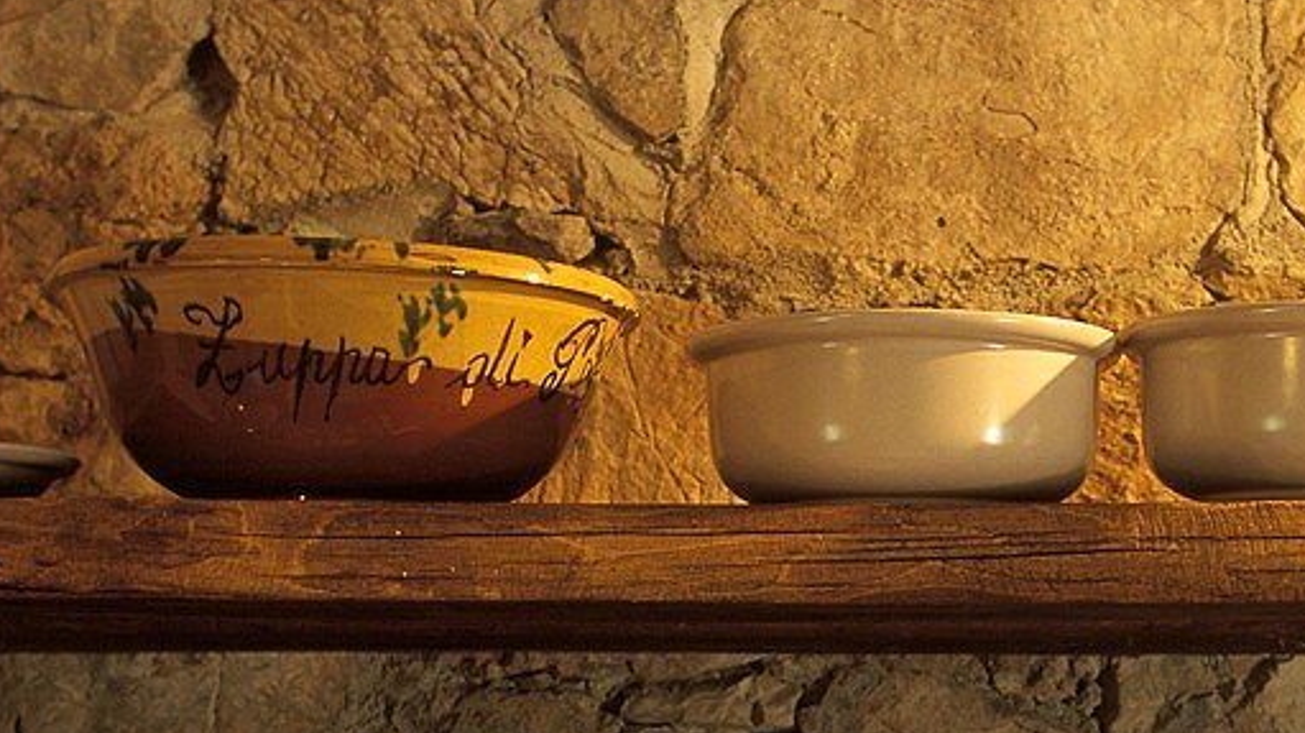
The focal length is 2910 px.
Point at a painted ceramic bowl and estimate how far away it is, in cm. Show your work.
Location: (338, 361)
Endpoints: (85, 351), (596, 374)
Span in the image = √((596 - 85)² + (374 - 351)²) = 512 px
Physical span ≈ 28.4 cm
Distance from the camera = focal length · physical span / span in the image = 2910 · 28.4 / 512 = 161.4 cm
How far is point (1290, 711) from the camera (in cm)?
203.6
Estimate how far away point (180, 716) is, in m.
2.01
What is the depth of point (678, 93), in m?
2.03
